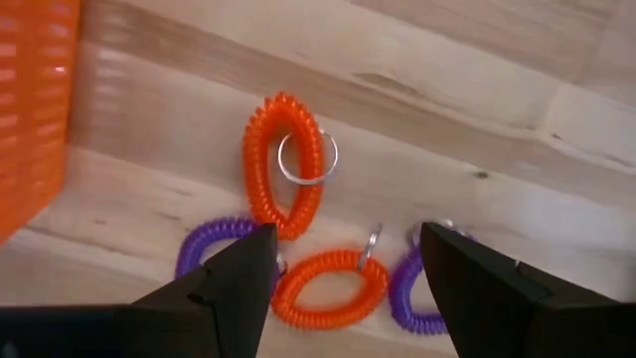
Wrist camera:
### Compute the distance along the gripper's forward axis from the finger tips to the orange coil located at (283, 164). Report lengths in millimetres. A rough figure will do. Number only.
39

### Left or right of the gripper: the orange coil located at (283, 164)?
left

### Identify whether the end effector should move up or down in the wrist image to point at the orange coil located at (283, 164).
up

